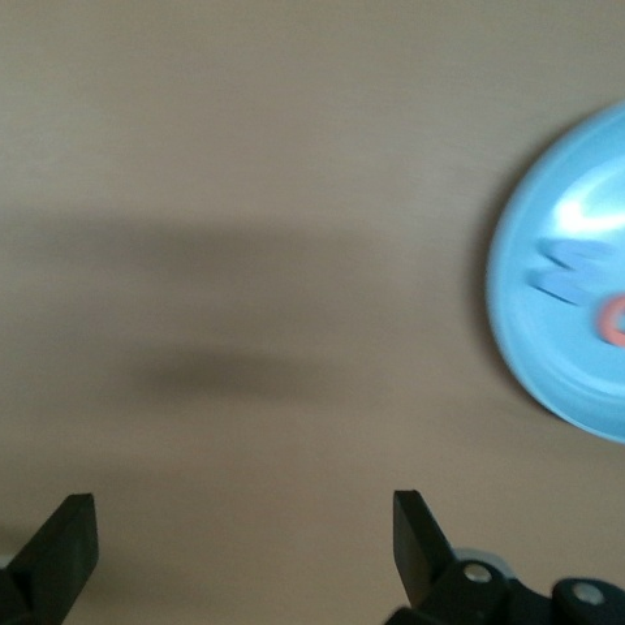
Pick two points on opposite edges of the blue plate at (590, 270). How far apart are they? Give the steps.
Actual size ≈ 17.5 cm
Opposite edges: (589, 120), (589, 430)
Size in the image = 430 - 120 = 310 px
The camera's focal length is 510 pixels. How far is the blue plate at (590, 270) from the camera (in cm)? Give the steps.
Distance = focal length × actual size / size in the image = 510 × 17.5 / 310 = 28.8 cm
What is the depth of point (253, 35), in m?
0.296
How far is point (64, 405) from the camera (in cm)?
35.9
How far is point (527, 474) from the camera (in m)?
0.327
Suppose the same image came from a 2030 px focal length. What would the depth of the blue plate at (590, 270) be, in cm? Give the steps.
Distance = focal length × actual size / size in the image = 2030 × 17.5 / 310 = 114.6 cm
